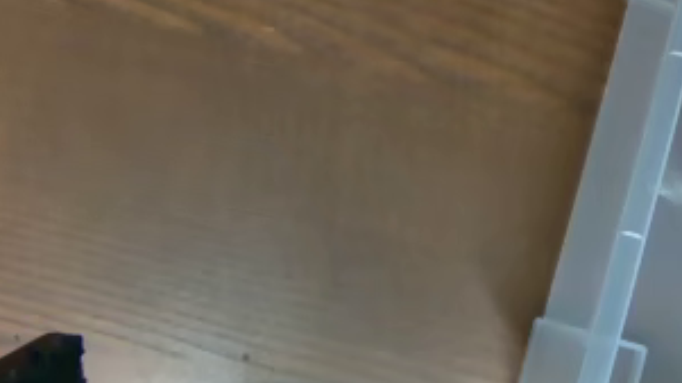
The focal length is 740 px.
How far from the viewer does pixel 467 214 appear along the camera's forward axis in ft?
1.441

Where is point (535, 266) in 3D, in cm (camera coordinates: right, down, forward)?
(11.9, 4.5, 44.4)

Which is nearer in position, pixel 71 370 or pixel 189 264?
pixel 71 370

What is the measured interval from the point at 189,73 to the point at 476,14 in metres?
0.173

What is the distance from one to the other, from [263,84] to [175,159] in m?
0.065

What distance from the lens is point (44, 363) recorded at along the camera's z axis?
0.303ft

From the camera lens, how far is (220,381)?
0.435 metres

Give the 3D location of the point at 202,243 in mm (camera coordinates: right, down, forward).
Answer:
(-76, 28, 430)

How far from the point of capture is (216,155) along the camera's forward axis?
42.8cm

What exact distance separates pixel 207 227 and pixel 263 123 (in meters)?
0.066

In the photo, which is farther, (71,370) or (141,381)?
(141,381)

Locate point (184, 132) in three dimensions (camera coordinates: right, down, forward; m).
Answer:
(-0.087, -0.034, 0.426)

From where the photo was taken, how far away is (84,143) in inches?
16.66

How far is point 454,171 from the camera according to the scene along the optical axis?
1.435ft

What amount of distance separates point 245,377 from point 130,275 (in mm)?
86

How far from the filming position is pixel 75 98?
1.383 feet

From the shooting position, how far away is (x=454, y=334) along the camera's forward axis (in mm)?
442

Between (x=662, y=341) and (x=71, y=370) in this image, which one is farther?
(x=662, y=341)

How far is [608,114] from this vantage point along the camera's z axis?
16.54 inches

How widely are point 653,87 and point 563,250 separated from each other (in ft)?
0.501

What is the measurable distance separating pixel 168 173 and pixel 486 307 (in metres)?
0.200
